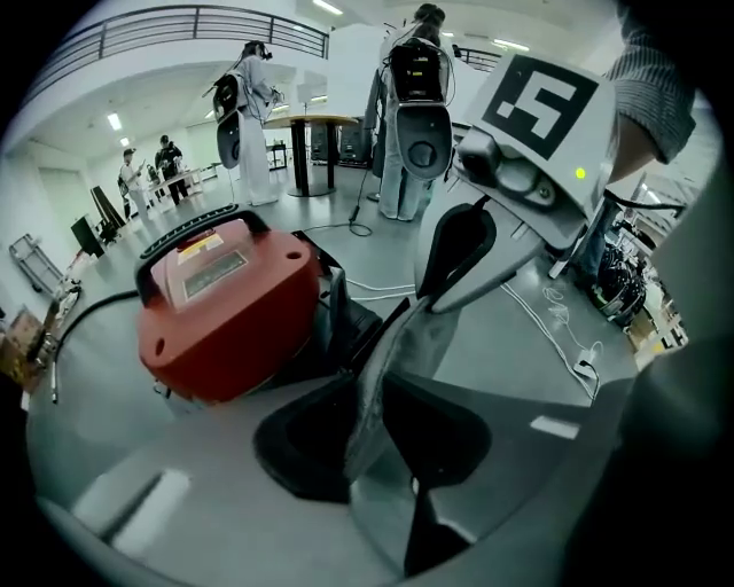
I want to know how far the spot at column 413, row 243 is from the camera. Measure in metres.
About 1.062m.
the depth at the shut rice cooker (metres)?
I can't tell, because I don't see any shut rice cooker.
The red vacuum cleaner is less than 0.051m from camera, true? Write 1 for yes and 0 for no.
0
